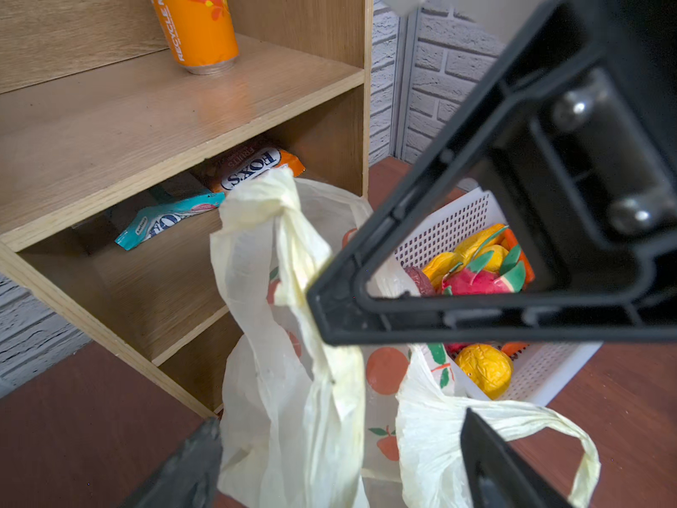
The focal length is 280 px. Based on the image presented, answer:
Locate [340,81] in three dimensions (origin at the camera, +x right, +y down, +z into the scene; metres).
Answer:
(0.002, -0.153, 0.280)

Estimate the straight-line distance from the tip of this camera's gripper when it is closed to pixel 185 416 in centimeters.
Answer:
40.3

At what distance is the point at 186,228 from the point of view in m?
0.384

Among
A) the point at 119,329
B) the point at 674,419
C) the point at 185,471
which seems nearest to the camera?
the point at 185,471

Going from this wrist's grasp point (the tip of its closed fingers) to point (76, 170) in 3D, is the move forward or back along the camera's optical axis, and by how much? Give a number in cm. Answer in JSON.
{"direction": "forward", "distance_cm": 10.2}

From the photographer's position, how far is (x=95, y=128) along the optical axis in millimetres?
236

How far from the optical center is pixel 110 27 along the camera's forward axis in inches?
12.99

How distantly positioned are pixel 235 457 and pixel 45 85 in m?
0.400

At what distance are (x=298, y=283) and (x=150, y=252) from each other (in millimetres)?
357

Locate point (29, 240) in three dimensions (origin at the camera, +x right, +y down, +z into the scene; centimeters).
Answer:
(-17.3, -0.7, 16.3)

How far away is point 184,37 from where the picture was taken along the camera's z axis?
27.6 centimetres

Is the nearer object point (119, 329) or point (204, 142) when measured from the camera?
point (204, 142)

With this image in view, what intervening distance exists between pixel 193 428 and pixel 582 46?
48.5 centimetres

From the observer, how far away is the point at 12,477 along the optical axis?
360mm

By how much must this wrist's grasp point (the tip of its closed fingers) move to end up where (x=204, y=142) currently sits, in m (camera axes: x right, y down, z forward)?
(-0.098, -0.129, 0.120)

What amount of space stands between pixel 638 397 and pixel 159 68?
2.362 ft

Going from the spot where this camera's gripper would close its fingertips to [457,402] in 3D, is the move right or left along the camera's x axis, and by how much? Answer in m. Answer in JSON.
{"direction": "right", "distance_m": 0.055}

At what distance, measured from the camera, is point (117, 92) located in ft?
0.940

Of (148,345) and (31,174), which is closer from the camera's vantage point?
(31,174)

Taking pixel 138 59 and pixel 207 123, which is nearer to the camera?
pixel 207 123

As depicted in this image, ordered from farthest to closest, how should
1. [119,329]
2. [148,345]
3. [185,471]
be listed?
[148,345]
[119,329]
[185,471]

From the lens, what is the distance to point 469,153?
0.202ft

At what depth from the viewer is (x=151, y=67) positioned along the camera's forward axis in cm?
32.7

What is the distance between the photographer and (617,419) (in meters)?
0.363

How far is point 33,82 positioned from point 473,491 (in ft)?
1.582

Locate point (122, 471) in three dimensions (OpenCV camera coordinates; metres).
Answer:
(-0.275, 0.260, 0.357)

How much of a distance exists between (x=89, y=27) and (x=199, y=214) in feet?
0.685
